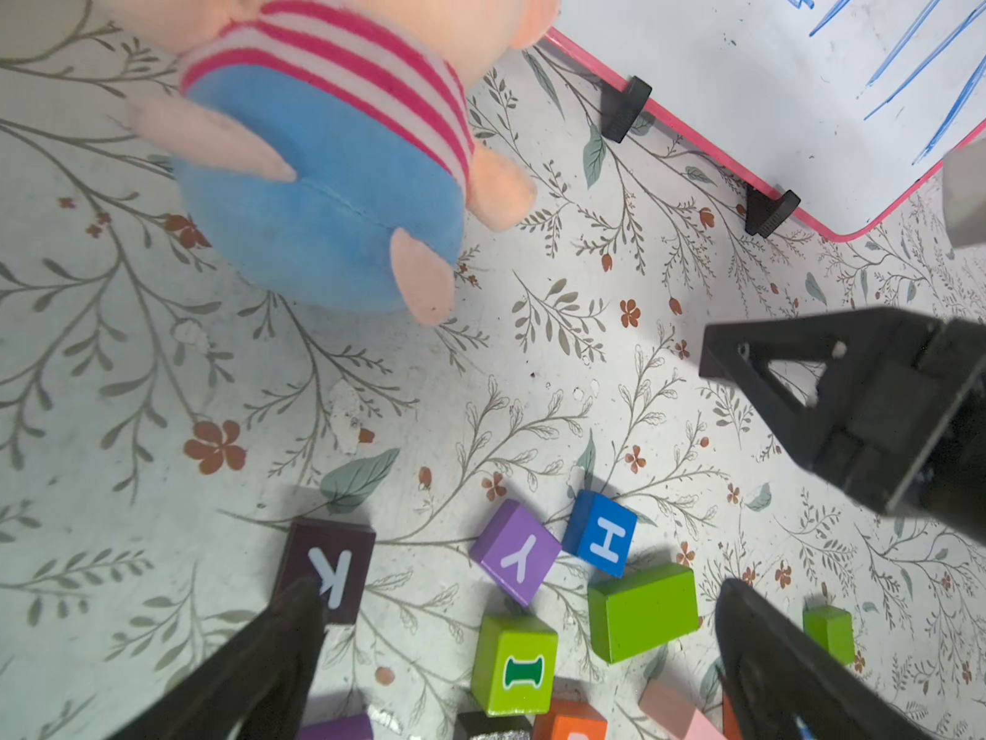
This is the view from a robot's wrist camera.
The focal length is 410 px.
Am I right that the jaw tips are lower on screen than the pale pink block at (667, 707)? Nope.
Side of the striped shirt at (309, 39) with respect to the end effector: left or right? left
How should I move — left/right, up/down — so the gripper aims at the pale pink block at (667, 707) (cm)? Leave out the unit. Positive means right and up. (6.6, -13.8)
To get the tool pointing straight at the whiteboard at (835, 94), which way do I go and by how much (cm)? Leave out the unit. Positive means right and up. (18.9, 11.4)
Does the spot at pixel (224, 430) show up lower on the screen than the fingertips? Nope.
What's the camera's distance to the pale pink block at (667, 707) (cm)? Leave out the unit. 19.8
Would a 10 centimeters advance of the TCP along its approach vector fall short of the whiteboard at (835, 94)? Yep.
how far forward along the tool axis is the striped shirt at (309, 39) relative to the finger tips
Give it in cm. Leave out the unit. 7.3
